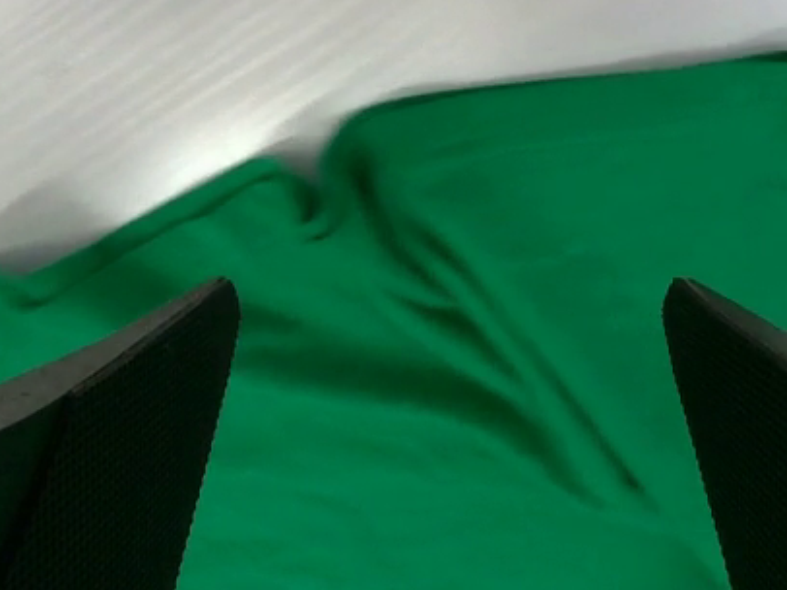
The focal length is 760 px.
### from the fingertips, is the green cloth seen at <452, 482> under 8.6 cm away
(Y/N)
N.

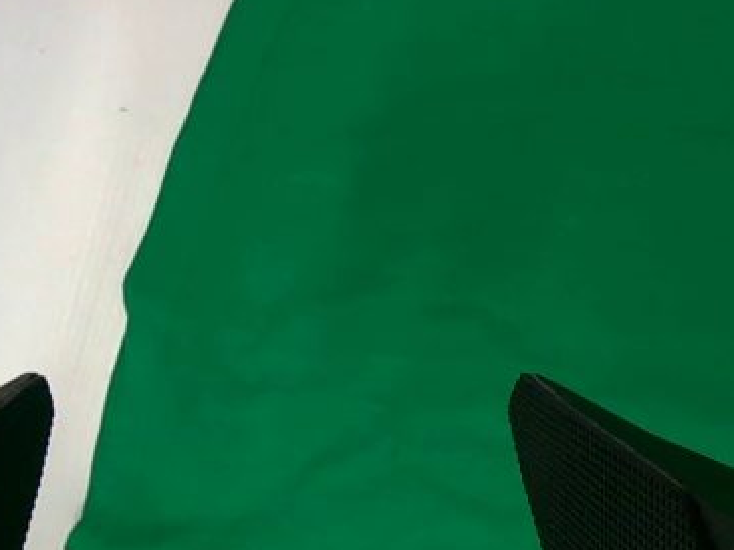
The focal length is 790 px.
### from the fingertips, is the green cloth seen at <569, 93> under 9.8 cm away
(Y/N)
N.

